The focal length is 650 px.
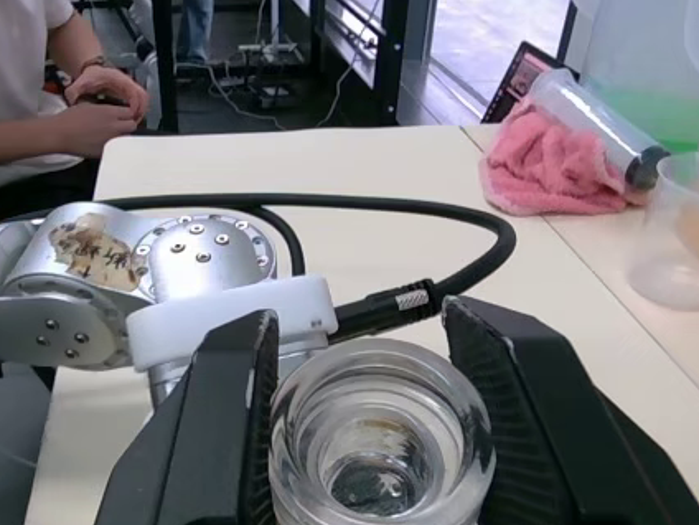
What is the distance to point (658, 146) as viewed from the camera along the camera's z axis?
582 millimetres

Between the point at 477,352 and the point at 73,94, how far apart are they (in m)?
1.014

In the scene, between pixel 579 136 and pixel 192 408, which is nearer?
pixel 192 408

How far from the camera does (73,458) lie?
32.2cm

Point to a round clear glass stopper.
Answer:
(379, 456)

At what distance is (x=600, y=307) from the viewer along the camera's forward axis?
48.1cm

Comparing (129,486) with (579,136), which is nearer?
(129,486)

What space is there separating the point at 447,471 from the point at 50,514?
0.277 metres

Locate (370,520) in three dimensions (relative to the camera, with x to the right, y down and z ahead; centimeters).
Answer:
(0.3, 3.2, 8.0)

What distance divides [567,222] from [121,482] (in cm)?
56.3

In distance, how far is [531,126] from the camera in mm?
664

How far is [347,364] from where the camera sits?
0.313ft

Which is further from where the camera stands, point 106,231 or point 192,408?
point 106,231

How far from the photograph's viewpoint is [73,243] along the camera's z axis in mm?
236

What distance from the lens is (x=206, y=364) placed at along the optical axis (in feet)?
0.247

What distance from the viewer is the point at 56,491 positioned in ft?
1.001

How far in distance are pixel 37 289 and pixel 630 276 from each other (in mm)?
430

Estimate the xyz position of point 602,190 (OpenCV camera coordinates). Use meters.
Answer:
(0.226, -0.064, 0.596)
